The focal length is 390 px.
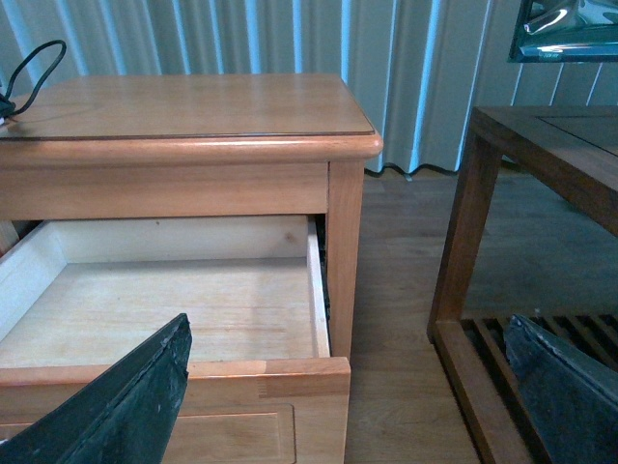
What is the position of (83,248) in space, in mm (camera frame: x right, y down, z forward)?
(-306, 17, 517)

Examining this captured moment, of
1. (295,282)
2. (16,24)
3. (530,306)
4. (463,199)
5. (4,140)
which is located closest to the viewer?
(4,140)

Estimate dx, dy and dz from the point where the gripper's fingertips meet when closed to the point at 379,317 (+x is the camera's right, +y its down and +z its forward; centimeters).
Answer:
(14.9, 16.1, 76.8)

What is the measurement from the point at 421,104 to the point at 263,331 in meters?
1.282

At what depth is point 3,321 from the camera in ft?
1.366

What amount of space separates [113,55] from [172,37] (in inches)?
8.08

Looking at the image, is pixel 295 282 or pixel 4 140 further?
pixel 295 282

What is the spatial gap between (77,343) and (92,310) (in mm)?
50

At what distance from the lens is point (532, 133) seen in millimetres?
464

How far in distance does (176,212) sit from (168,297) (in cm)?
11.7

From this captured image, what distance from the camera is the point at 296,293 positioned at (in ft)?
1.542

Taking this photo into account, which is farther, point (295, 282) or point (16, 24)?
point (16, 24)

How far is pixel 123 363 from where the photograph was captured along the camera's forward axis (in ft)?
0.255

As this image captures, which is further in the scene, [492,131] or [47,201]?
[492,131]

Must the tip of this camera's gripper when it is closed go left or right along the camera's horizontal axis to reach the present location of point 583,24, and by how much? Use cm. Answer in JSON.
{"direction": "right", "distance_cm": 22.4}

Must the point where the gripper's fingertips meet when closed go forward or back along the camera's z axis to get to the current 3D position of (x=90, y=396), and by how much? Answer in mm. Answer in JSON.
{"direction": "back", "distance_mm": 32}

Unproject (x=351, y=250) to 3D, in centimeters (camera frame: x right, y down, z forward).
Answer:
(5.0, 1.7, 45.3)

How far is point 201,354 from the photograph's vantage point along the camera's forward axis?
0.395 metres

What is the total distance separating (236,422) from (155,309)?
227mm

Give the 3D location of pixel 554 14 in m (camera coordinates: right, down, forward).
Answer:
(0.205, -0.185, 0.318)

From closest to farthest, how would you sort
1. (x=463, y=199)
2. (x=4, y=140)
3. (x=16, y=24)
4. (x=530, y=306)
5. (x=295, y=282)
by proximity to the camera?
1. (x=4, y=140)
2. (x=295, y=282)
3. (x=463, y=199)
4. (x=530, y=306)
5. (x=16, y=24)

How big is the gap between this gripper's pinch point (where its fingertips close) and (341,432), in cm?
22.0

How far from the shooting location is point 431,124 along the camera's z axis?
4.908ft

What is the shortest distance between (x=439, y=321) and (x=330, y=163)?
514 mm

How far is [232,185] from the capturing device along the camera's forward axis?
0.402m

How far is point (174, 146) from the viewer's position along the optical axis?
370 mm

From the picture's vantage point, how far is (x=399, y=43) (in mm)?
1352
